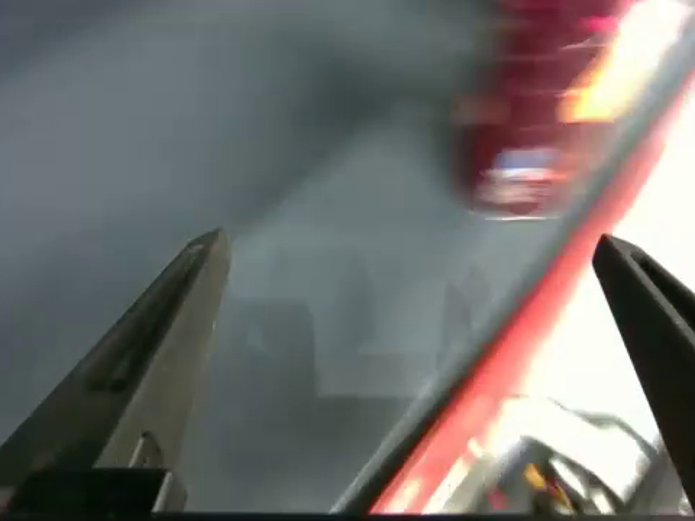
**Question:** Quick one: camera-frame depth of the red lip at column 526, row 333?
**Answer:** About 21.8 cm

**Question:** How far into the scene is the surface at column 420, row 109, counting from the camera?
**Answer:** About 28.0 cm

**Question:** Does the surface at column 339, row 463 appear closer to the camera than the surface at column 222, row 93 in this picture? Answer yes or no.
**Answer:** Yes

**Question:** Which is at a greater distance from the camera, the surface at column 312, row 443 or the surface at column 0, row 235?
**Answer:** The surface at column 0, row 235

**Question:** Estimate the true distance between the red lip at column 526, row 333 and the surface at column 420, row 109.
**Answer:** About 14.3 cm

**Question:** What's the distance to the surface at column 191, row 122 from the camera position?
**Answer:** About 27.5 cm

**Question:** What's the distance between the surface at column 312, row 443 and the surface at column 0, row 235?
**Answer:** About 18.0 cm

